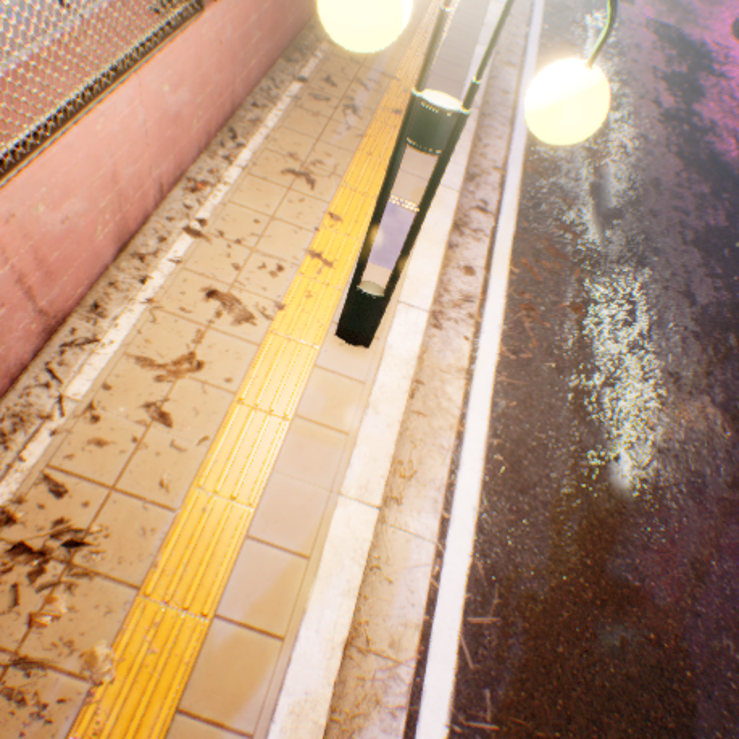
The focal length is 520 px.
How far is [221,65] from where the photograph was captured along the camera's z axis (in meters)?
3.43

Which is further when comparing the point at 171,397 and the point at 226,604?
the point at 171,397

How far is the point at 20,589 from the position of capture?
7.46 feet

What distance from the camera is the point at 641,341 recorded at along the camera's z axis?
13.6 ft

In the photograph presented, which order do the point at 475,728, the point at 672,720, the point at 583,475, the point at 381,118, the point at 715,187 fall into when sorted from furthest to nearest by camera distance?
the point at 715,187 > the point at 381,118 > the point at 583,475 > the point at 672,720 > the point at 475,728

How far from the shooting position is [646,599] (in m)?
3.11

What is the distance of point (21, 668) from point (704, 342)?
16.0ft

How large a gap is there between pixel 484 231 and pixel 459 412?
179cm

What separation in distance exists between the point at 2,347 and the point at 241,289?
1303 millimetres

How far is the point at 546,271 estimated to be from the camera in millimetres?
4298

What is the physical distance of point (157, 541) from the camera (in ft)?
8.12

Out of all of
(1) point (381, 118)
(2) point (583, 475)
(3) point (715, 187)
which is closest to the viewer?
(2) point (583, 475)

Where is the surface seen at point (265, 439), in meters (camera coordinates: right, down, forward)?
(-0.56, 0.36, 2.82)

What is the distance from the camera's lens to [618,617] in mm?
3028

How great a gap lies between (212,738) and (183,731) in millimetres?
116

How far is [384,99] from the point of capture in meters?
4.66

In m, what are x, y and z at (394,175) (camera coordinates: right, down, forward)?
(0.11, -0.84, 2.14)

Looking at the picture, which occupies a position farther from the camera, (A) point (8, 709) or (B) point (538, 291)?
(B) point (538, 291)

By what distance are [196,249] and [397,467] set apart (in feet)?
6.24

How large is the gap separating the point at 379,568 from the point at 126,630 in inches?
47.5

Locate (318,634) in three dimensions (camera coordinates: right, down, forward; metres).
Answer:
(-0.23, 1.17, 2.45)

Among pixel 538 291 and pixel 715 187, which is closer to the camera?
pixel 538 291

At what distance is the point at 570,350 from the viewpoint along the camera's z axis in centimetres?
392
